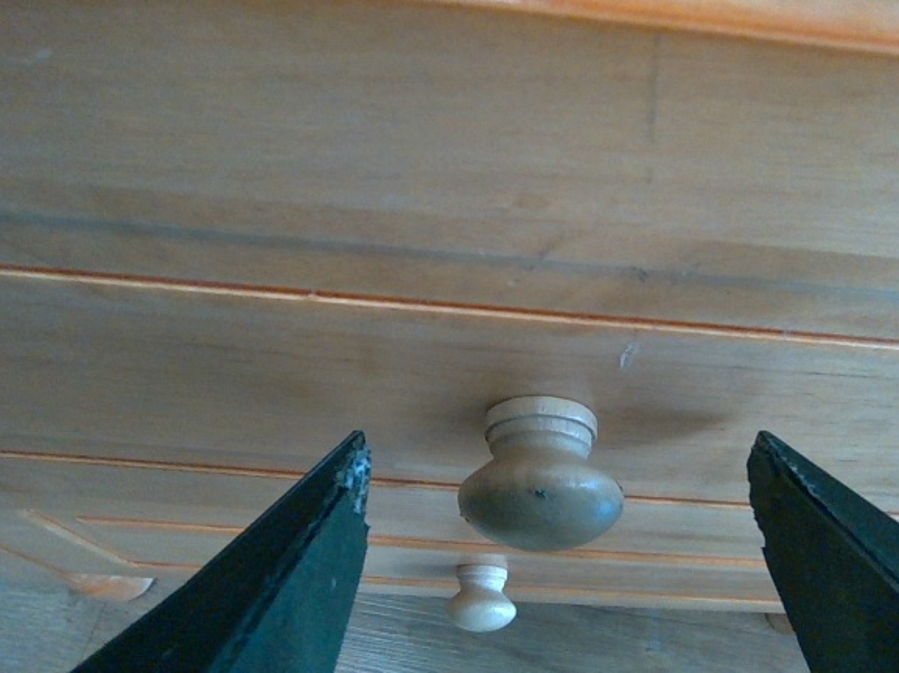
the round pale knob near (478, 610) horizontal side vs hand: Left
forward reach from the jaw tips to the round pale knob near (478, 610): 2 in
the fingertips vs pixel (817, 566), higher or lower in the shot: Higher
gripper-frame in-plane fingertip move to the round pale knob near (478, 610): 1 in to the left and 5 in down
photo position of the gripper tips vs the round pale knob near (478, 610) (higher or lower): Higher
